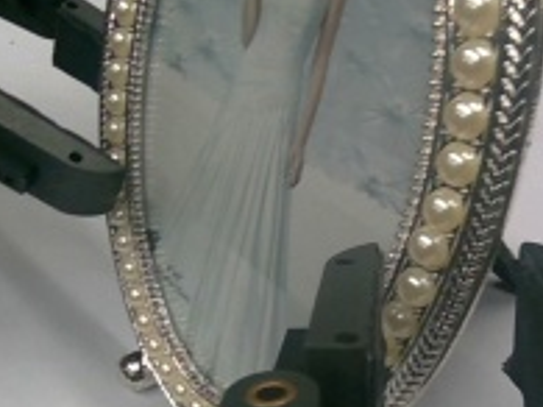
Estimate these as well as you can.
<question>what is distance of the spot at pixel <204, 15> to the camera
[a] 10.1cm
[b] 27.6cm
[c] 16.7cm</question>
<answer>c</answer>
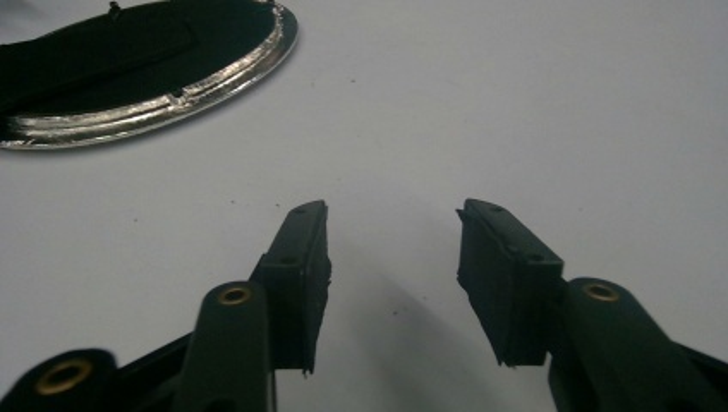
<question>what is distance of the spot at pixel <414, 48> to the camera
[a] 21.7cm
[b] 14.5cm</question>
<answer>a</answer>
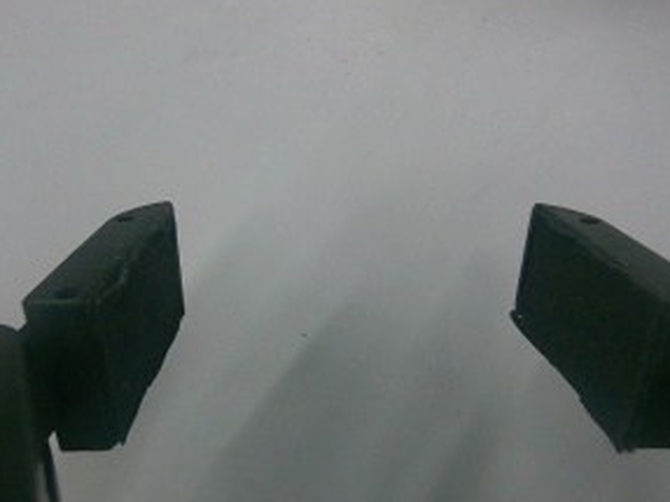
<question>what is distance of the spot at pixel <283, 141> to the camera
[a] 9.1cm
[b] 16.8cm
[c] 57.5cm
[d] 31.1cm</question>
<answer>b</answer>
